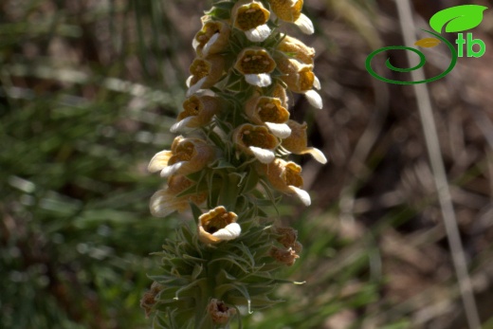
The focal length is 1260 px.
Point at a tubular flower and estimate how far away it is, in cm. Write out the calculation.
Pixel: (182, 157)
Endpoints: (148, 167), (212, 148)
Apparent span = sqrt((212 - 148)^2 + (167 - 148)^2) = 67 px
True span ≈ 2.9 cm
Distance = focal length * true span / apparent span = 1260 * 2.9 / 67 = 54.5 cm
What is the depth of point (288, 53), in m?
0.563
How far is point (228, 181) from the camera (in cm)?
54.5
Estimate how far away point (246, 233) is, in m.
0.534
